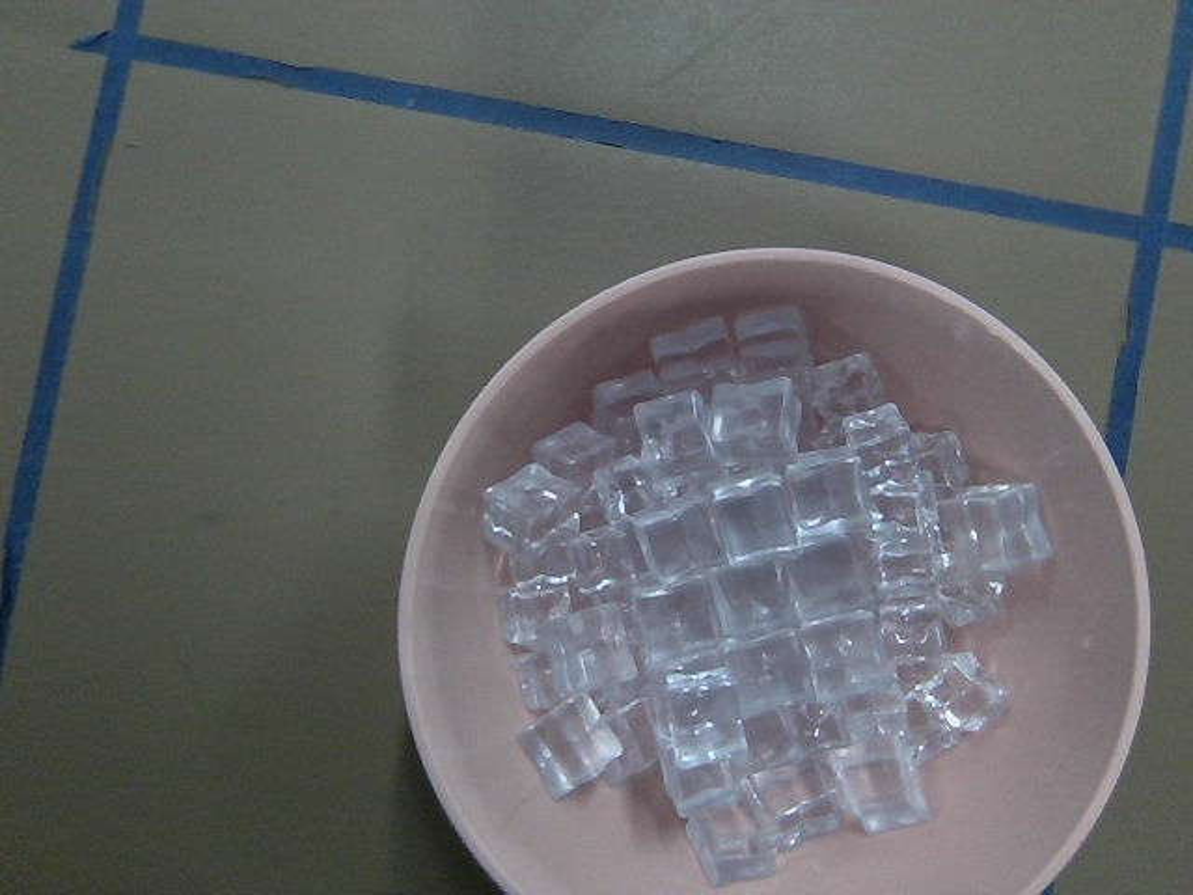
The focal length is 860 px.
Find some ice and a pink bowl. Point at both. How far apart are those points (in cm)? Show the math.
Ice: at (569, 744), depth ≈ 27.8 cm
Pink bowl: at (1016, 797), depth ≈ 25.4 cm
Offset in the image plane ≈ 13.3 cm
Depth offset = 27.8 - 25.4 = 2.4 cm
Distance = sqrt(offset in the image plane^2 + depth offset^2) = sqrt(13.3^2 + 2.4^2) = 13.5 cm
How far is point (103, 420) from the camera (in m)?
0.327
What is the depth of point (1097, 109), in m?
0.332
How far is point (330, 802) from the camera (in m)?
0.325
